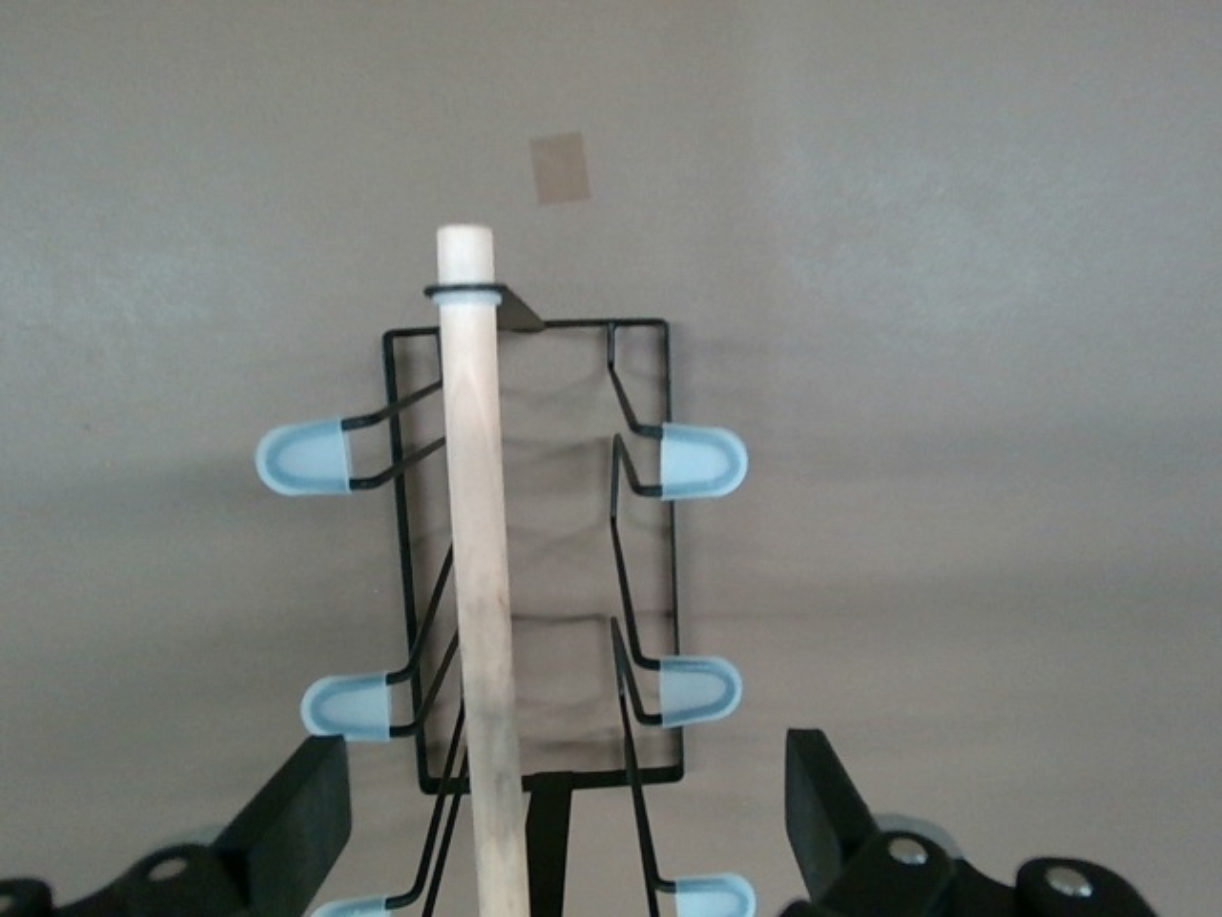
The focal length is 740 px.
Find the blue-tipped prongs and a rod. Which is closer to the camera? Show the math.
Blue-tipped prongs: at (692, 461), depth ≈ 20.5 cm
Rod: at (482, 575), depth ≈ 17.9 cm
Depths: 17.9 < 20.5
Closer to the camera: rod
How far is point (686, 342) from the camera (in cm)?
34.5
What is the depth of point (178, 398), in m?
0.342
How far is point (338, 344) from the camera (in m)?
0.341
